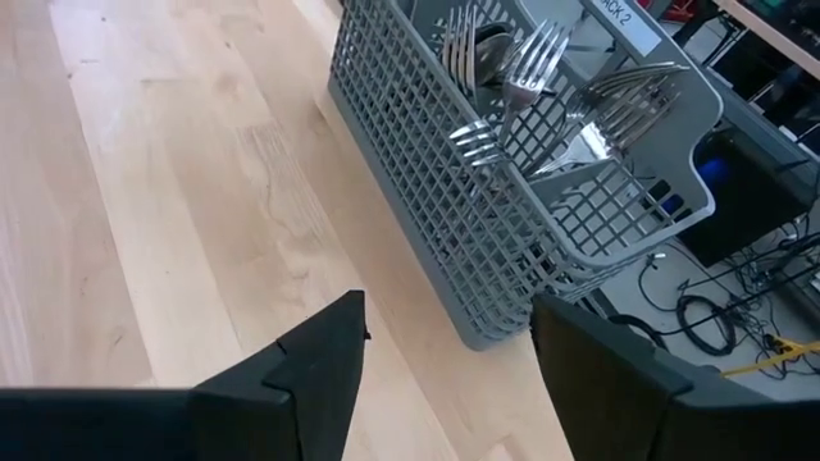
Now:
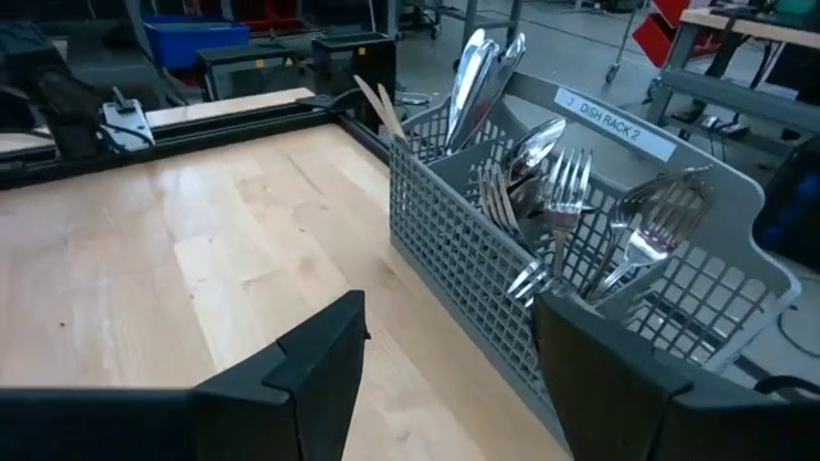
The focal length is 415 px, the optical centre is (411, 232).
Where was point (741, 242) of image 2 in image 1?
[680, 157]
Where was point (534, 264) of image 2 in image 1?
[480, 124]
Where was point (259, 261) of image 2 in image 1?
[167, 62]
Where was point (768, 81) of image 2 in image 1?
[714, 67]
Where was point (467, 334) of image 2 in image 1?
[387, 198]
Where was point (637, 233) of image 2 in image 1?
[589, 127]
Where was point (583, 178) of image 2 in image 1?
[553, 60]
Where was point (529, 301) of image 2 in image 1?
[464, 168]
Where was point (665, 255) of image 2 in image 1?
[606, 156]
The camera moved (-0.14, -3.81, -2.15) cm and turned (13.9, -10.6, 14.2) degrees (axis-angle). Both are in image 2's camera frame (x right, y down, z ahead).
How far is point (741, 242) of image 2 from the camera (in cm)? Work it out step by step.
Match in image 1: (680, 157)
Lens distortion: small
Without the rotation = (680, 157) rotated by (-13.9, 10.6, -14.2) degrees = (773, 174)
Disparity in y = 174 - 242 = -68 px
Pixels from centre = 174 - 232 = -58 px
Depth = (focal length × move down - pixels from centre × move ahead) / disparity = (415 × (-3.81) - (-58) × (-2.15)) / (-68) = (-1581.15 - 124.7) / (-68) = -1705.85 / (-68) = 25.1 cm
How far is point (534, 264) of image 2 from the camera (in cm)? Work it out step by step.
Match in image 1: (480, 124)
Lens distortion: small
Without the rotation = (480, 124) rotated by (-13.9, 10.6, -14.2) degrees = (541, 201)
Disparity in y = 201 - 264 = -63 px
Pixels from centre = 201 - 232 = -31 px
Depth = (focal length × move down - pixels from centre × move ahead) / disparity = (415 × (-3.81) - (-31) × (-2.15)) / (-63) = (-1581.15 - 66.65) / (-63) = -1647.8 / (-63) = 26.2 cm
